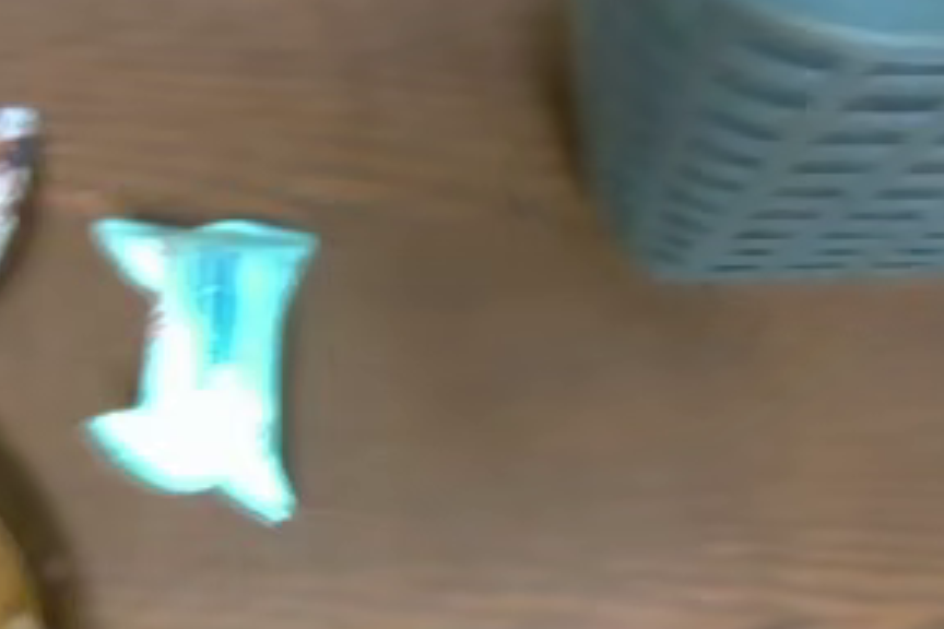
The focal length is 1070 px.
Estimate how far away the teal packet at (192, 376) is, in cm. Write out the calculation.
Actual span ≈ 10.7 cm
Edges: (182, 492), (205, 227)
Span in the image = √((205 - 182)² + (492 - 227)²) = 266 px
Distance from the camera = focal length · actual span / span in the image = 1070 · 10.7 / 266 = 43.0 cm
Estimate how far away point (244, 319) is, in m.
0.419
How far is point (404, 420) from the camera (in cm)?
45.0
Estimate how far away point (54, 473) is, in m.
0.433
